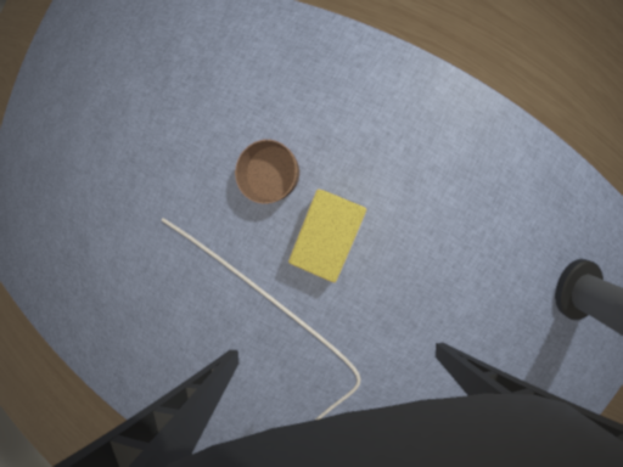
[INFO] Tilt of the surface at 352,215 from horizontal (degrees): 0 degrees
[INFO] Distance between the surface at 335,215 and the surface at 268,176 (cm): 10.7 centimetres
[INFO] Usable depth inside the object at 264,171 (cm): 3.0 centimetres
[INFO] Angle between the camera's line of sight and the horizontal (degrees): 78 degrees
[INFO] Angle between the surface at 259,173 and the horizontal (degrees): 0 degrees
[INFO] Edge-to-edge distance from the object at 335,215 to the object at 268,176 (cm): 2.8 centimetres
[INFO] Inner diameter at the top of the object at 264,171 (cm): 7.4 centimetres
